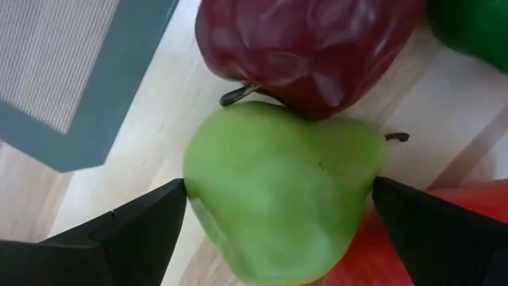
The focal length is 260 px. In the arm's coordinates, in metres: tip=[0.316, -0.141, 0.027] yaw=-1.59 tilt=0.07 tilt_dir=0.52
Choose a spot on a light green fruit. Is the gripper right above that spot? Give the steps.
Light green fruit: at (286, 191)
Spot straight below the gripper: (279, 190)
Error right in the picture ~ 0.001 m
Error up in the picture ~ 0.012 m
Picture right, in the arm's axes = (cos(yaw), sin(yaw)) = (cos(-1.59), sin(-1.59)) = (-0.019, -1.000)
Picture up, in the arm's axes = (-sin(yaw), cos(yaw)) = (1.000, -0.019)
Move = error right * picture right + error up * picture up = 0.001 * (-0.019, -1.000) + 0.012 * (1.000, -0.019) = (0.012, -0.001) m
Target = tip + move = (0.316, -0.141) + (0.012, -0.001) = (0.328, -0.142) m
Length of the move = sqrt(0.012**2 + (-0.001)**2) = 0.012 m
Lined up (within 0.02 m)? 0.012 < 0.02, so yes
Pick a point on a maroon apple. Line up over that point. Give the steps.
Maroon apple: at (310, 48)
Spot straight below the gripper: (279, 190)
Error right in the picture ~ 0.006 m
Error up in the picture ~ 0.055 m
Picture right, in the arm's axes = (cos(yaw), sin(yaw)) = (cos(-1.59), sin(-1.59)) = (-0.019, -1.000)
Picture up, in the arm's axes = (-sin(yaw), cos(yaw)) = (1.000, -0.019)
Move = error right * picture right + error up * picture up = 0.006 * (-0.019, -1.000) + 0.055 * (1.000, -0.019) = (0.055, -0.007) m
Target = tip + move = (0.316, -0.141) + (0.055, -0.007) = (0.371, -0.148) m
Length of the move = sqrt(0.055**2 + (-0.007)**2) = 0.055 m
Lined up already (within 0.02 m)? 0.055 >= 0.02, so no
